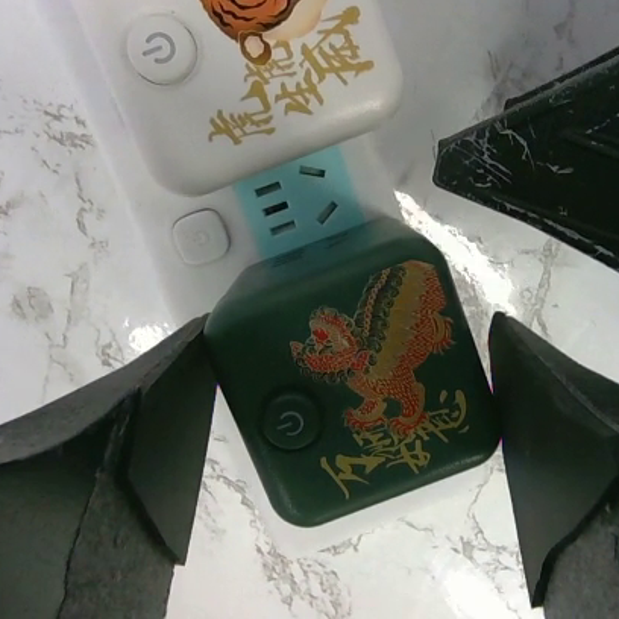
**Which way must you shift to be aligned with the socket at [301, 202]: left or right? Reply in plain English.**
Left for the socket at [301, 202].

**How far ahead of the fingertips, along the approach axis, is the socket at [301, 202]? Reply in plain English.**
That'd be 4.5 centimeters.

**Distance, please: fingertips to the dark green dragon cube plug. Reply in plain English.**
roughly 2.0 centimeters

